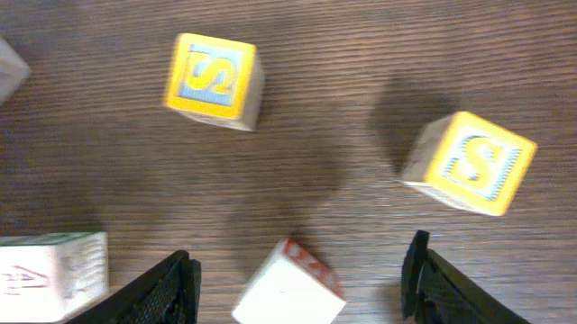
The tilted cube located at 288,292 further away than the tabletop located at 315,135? No
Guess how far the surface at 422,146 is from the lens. About 5.2 in
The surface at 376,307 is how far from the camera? About 5.5 in
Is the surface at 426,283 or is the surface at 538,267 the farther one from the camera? The surface at 538,267
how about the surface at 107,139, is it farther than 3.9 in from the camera Yes
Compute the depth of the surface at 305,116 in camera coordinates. About 5.7 in
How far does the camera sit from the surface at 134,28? About 6.0 in
